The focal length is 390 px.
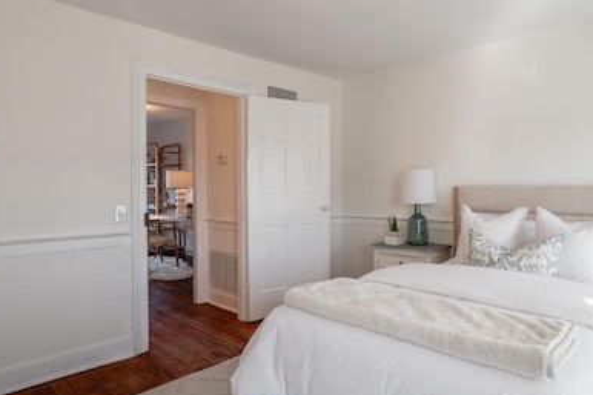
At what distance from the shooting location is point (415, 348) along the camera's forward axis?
1487mm

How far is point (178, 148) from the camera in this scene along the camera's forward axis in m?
7.92

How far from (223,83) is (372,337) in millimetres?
2808

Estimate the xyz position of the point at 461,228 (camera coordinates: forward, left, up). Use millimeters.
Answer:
(3049, -1374, -255)

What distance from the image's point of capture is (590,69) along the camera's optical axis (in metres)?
2.56

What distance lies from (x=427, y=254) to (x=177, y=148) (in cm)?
589

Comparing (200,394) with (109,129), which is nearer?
(200,394)

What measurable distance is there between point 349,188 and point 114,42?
8.58 ft

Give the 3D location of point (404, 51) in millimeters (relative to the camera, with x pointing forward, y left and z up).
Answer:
(3472, -1022, 1361)

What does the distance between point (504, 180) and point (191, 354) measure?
2.91 m

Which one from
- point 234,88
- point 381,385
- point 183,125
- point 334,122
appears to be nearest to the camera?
point 381,385

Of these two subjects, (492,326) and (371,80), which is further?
(371,80)

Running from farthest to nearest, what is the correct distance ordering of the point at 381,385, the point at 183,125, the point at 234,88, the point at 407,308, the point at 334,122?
the point at 183,125 → the point at 334,122 → the point at 234,88 → the point at 407,308 → the point at 381,385

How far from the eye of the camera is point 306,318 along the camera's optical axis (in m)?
1.94

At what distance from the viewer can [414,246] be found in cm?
357

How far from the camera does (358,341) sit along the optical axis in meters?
1.65

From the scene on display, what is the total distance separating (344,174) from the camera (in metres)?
4.65

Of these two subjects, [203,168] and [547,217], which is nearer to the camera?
[547,217]

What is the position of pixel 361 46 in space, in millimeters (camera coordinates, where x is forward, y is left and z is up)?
(3408, -604, 1349)

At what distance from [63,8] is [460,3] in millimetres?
2710

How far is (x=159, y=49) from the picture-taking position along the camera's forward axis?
3390mm

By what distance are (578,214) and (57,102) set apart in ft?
12.3

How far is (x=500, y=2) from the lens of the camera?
7.85 ft
